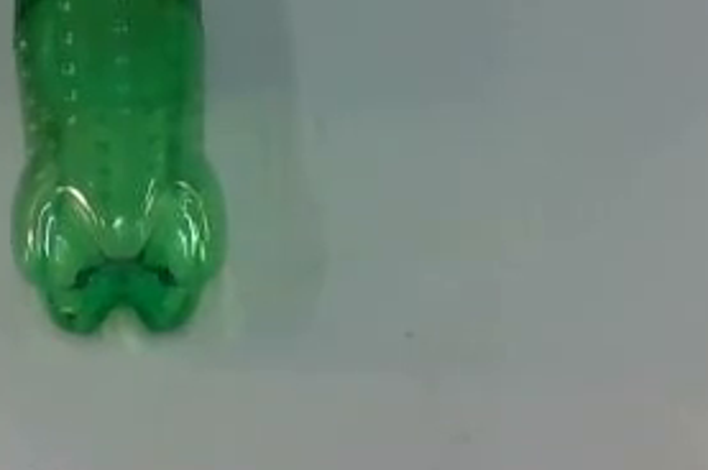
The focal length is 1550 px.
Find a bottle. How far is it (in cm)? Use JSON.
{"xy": [118, 213], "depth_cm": 43.9}
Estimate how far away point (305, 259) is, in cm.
48.0
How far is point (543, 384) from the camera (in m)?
0.449
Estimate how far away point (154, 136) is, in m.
0.456
